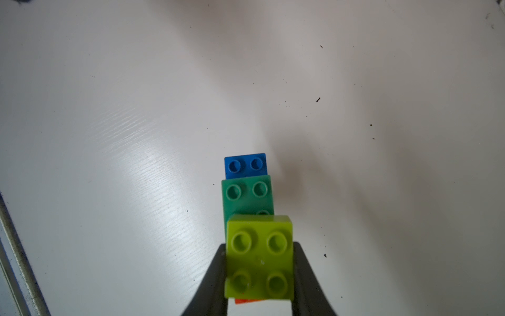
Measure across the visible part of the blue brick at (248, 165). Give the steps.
Real size ≈ 2.8 cm
Opposite edges: (224, 168), (266, 163)
Size in the image = √((266 − 224)² + (168 − 163)²) = 42 px
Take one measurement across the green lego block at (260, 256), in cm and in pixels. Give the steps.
Real size ≈ 3.1 cm
Opposite edges: (226, 256), (292, 257)
Size in the image = √((292 − 226)² + (257 − 256)²) = 66 px
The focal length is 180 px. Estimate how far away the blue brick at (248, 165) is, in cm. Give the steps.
Distance = focal length × real size ÷ size in the image = 180 × 2.8 ÷ 42 = 12.0 cm
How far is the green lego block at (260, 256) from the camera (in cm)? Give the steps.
Distance = focal length × real size ÷ size in the image = 180 × 3.1 ÷ 66 = 8.5 cm
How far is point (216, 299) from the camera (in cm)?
6.8
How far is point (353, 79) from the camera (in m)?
0.243
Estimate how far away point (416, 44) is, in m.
0.252
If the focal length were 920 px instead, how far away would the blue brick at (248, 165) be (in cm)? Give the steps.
Distance = focal length × real size ÷ size in the image = 920 × 2.8 ÷ 42 = 61.3 cm
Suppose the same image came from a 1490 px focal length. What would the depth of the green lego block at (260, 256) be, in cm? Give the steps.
Distance = focal length × real size ÷ size in the image = 1490 × 3.1 ÷ 66 = 70.0 cm
